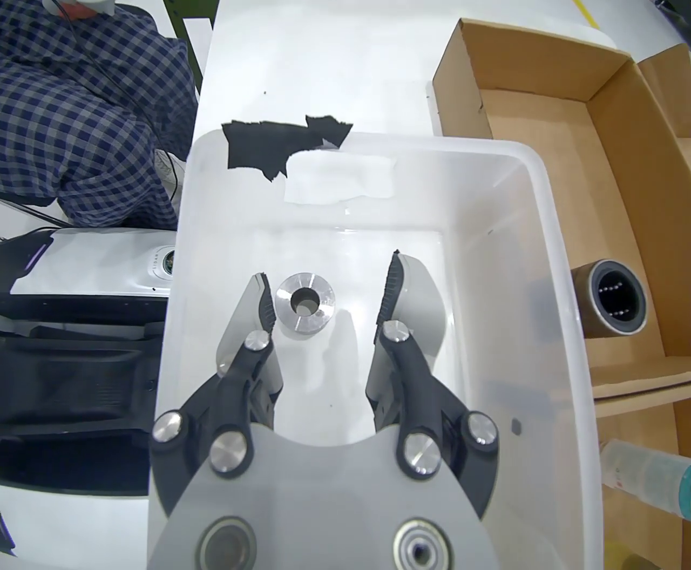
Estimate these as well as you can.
* **the silver metal bushing at <306, 304> camera range (m):** 0.172
* **Euclidean distance pixel <580, 96> to the silver metal bushing at <306, 304> (m):** 0.408
* **measured depth of the bin at <433, 142> (m):** 0.141
* **pixel <433, 433> distance from viewpoint (m):** 0.061
* **pixel <141, 378> depth (m):** 0.474
